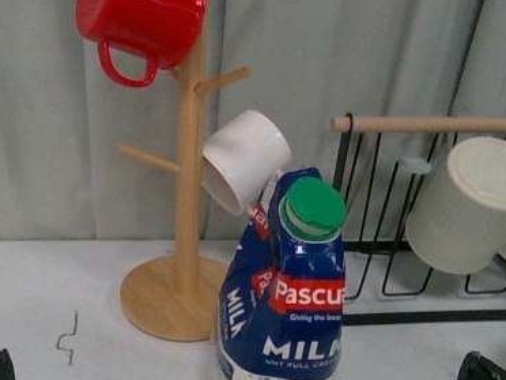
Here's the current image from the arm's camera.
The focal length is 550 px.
| the milk at 279,342 L-R distance from jaws (meters) | 0.045 to the right |
| tool tip to the milk at 279,342 along axis (meters) | 0.142 |
